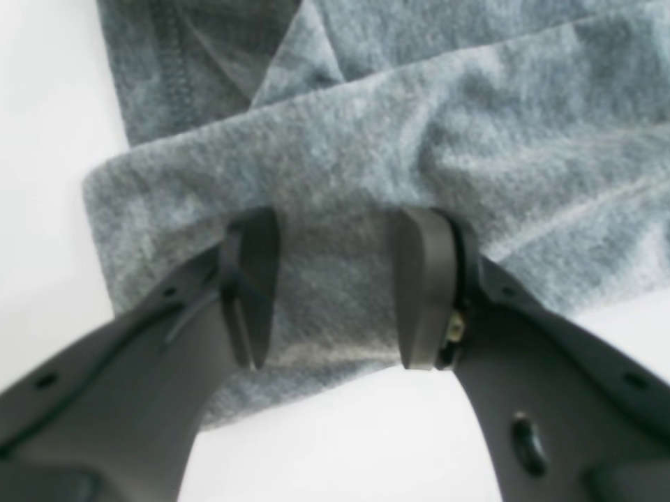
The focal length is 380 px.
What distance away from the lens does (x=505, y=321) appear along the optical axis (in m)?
0.073

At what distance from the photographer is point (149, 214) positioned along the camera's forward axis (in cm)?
10.6

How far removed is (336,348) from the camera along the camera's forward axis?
4.31 inches

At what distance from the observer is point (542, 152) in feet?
0.336

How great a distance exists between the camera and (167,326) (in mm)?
72

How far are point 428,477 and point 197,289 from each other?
0.104 meters

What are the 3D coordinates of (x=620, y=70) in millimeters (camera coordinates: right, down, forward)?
(77, -49, 100)

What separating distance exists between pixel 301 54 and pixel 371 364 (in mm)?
88

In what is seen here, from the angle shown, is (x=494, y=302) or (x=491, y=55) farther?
(x=491, y=55)

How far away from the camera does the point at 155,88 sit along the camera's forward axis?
10.3 cm

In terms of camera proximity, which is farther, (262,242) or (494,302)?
(262,242)

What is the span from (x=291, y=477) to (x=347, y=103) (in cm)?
12.0

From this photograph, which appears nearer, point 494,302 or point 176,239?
point 494,302

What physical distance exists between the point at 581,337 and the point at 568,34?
8.1 cm

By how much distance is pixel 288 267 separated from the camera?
10.8 cm

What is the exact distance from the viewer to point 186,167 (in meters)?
0.101

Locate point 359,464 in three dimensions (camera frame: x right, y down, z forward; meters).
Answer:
(0.008, 0.072, 0.127)

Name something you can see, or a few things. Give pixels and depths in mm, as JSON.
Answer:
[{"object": "T-shirt", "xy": [450, 139], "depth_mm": 101}]
